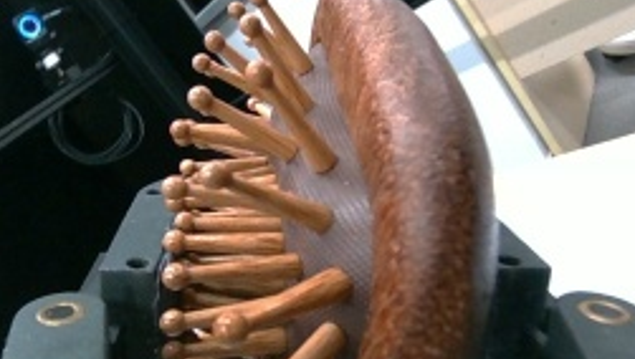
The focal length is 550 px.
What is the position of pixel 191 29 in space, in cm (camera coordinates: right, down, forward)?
(-35.3, -41.8, 149.5)

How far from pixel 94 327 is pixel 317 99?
0.05m

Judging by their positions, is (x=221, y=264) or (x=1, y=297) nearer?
(x=221, y=264)

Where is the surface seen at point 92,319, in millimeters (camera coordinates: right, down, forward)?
(-30, 19, 70)

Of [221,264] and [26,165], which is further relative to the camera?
[26,165]

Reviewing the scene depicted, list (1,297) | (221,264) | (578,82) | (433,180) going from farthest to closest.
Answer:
1. (578,82)
2. (1,297)
3. (221,264)
4. (433,180)

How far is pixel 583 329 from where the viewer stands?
7.5 centimetres

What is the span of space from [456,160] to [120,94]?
1.66 m

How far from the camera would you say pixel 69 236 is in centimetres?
141.5

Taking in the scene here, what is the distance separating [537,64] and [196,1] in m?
0.99

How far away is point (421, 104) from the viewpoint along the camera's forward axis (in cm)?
6.9

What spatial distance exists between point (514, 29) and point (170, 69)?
92.5cm

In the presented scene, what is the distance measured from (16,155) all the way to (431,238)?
1524 millimetres

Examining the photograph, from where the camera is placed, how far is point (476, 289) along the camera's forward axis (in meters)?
0.07

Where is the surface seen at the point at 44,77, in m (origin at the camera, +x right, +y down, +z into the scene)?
(-0.761, -0.287, 1.450)

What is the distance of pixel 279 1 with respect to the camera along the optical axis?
1.58 m

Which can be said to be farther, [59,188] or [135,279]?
[59,188]

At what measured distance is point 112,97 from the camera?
1.58 meters

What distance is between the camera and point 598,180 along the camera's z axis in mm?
426

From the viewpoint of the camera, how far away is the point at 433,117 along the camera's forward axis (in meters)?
0.07

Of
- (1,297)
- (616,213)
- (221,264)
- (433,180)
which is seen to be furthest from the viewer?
(1,297)

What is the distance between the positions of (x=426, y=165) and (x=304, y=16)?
1581 millimetres

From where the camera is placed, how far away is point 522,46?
145.0cm
